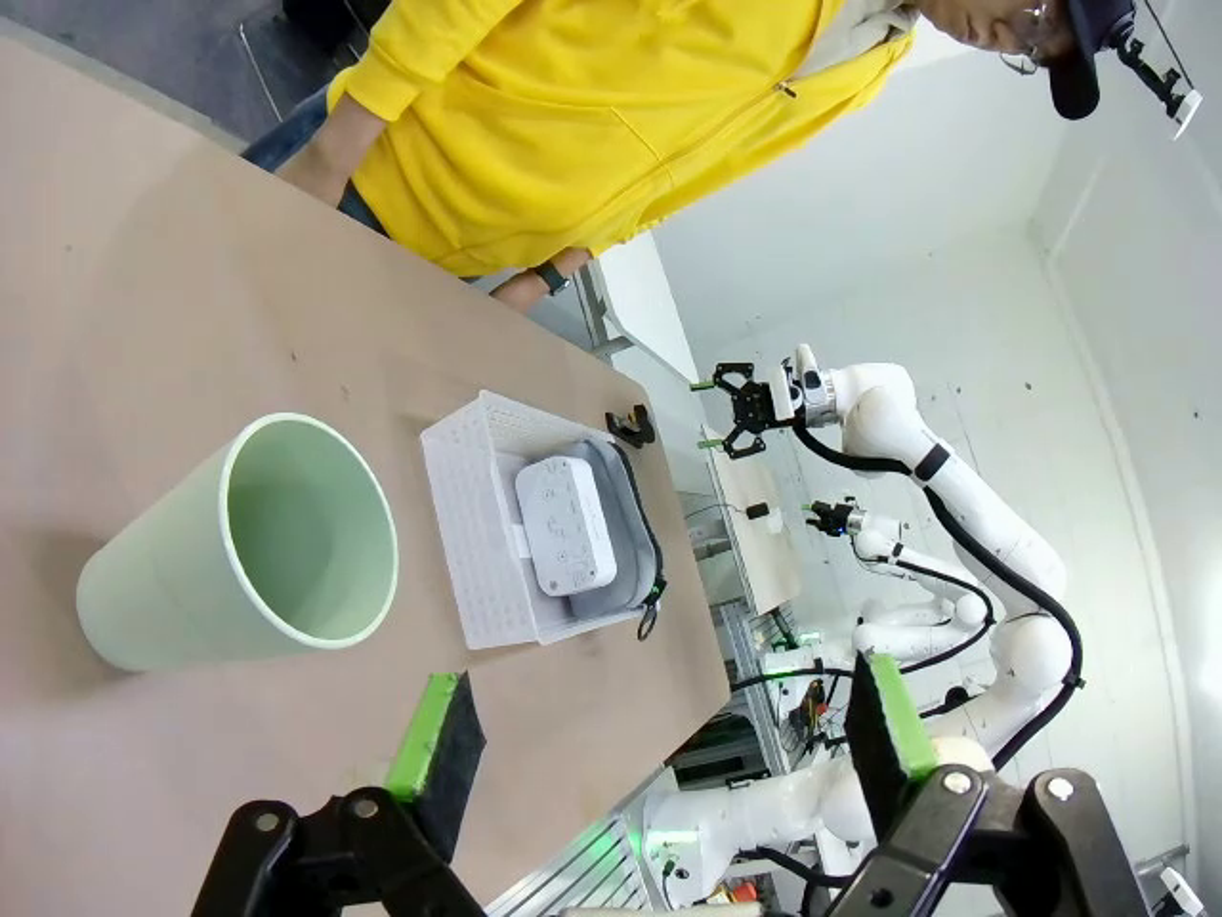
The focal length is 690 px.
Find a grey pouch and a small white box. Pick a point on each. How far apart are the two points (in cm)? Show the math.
Grey pouch: at (638, 583), depth ≈ 70.0 cm
Small white box: at (558, 491), depth ≈ 69.0 cm
Difference in the image plane ≈ 12.4 cm
Depth difference = 70.0 − 69.0 = 1.0 cm
Total distance = √(difference in the image plane² + depth difference²) = √(12.4² + 1.0²) = 12.4 cm
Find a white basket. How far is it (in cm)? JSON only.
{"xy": [478, 447], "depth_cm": 54.9}
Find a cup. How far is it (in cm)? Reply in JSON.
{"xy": [264, 558], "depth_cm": 29.2}
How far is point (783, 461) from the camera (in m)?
3.62
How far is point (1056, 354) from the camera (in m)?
3.10
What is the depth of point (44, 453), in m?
0.27
